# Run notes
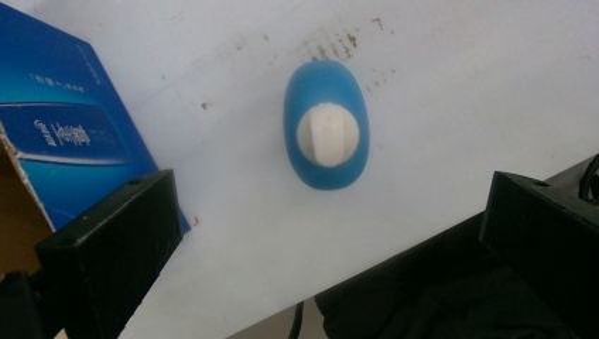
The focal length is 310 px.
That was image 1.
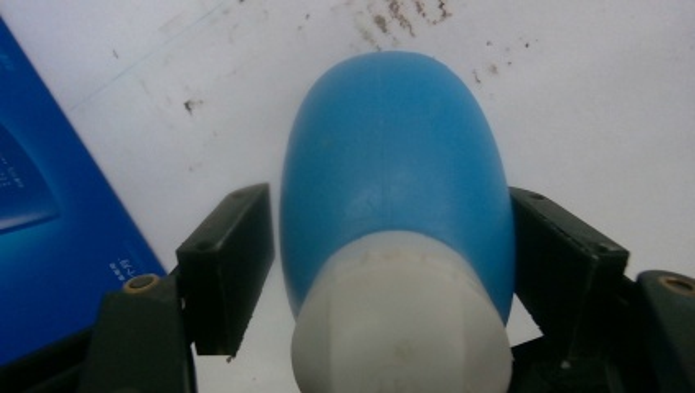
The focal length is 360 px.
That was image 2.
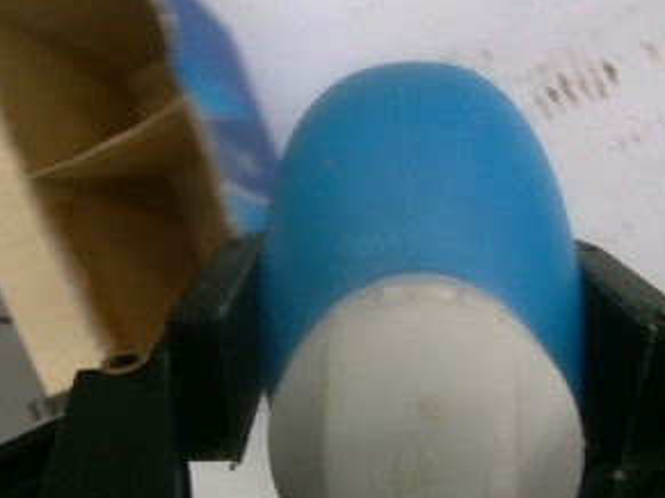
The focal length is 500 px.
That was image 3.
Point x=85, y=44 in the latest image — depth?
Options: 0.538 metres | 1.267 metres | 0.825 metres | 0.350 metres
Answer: 0.350 metres
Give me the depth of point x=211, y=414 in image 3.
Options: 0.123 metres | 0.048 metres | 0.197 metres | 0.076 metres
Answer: 0.076 metres
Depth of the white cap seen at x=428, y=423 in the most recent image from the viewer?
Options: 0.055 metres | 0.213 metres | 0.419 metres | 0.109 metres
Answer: 0.055 metres
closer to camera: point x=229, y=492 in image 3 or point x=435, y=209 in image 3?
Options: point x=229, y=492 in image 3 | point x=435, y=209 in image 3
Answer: point x=435, y=209 in image 3
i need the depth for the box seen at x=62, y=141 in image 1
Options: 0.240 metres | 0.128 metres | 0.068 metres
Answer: 0.240 metres
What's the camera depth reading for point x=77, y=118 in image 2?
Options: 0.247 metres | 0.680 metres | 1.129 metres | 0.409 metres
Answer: 0.247 metres
